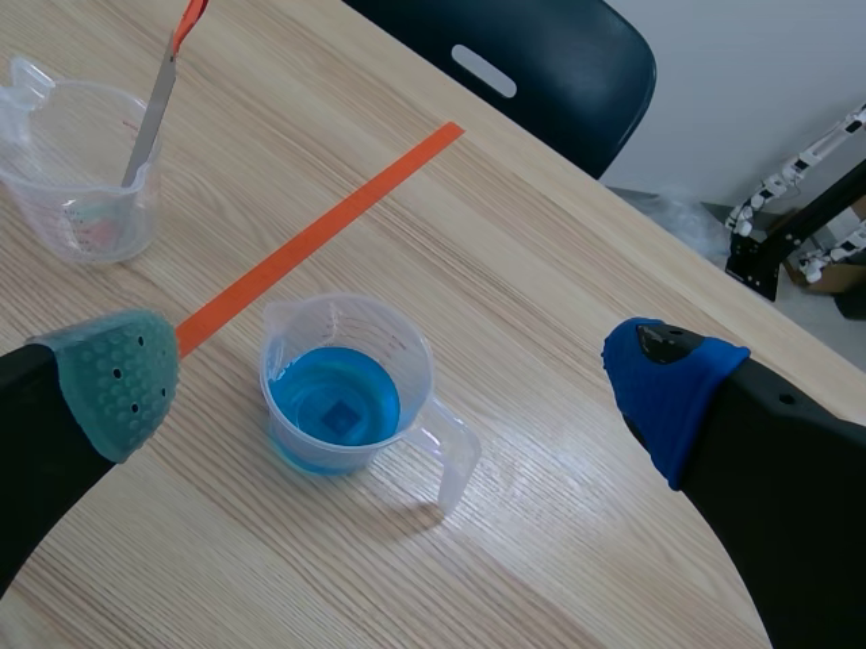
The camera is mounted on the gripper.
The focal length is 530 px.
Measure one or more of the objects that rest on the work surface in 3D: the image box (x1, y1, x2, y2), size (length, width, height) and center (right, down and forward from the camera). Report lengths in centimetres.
- clear plastic measuring cup: [260, 293, 480, 514]; [13.5, 9.1, 8.4]; [-3.9, 4.9, 32.4] cm

